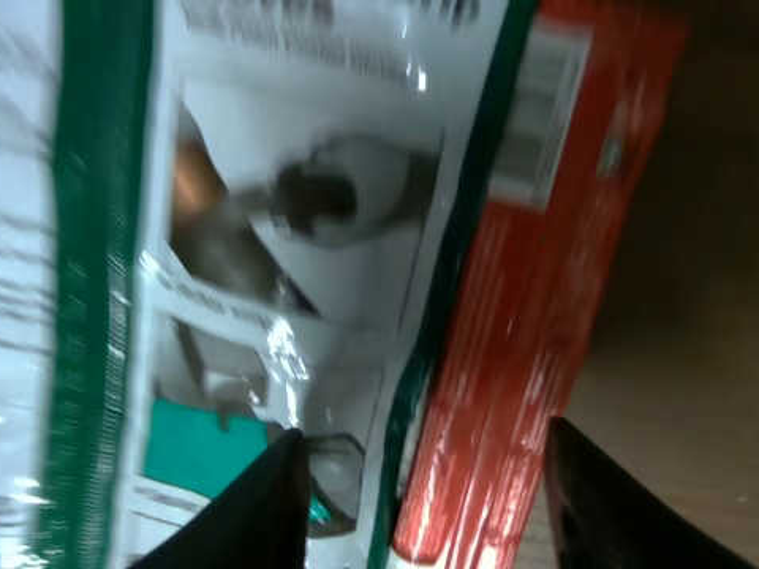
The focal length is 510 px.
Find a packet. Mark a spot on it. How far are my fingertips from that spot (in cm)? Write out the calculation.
Where the fingertips would meet: at (413, 470), depth ≈ 9.5 cm
Packet: at (603, 49), depth ≈ 9.0 cm
Forward = object depth − fingertip depth = 9.0 − 9.5 = -0.5 cm
Right of the fingertips ≈ 3.4 cm
Down from the fingertips ≈ -7.6 cm
Distance = √(forward² + right² + down²) = √((-0.5)² + 3.4² + (-7.6)²) = 8.3 cm
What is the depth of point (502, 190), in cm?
9.5
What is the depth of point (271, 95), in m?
0.090
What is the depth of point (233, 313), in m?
0.099
